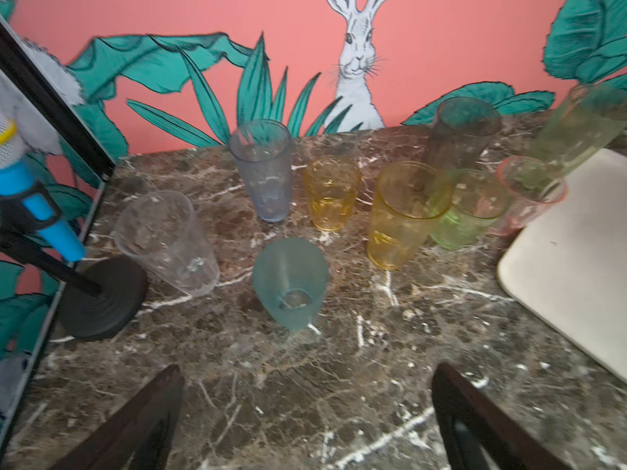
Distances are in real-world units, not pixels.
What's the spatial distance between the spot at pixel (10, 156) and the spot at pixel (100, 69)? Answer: 29.1 cm.
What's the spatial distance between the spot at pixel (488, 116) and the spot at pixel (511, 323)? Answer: 26.4 cm.
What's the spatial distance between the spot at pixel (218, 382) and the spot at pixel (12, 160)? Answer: 29.4 cm.
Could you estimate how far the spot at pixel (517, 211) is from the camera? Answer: 37.3 cm.
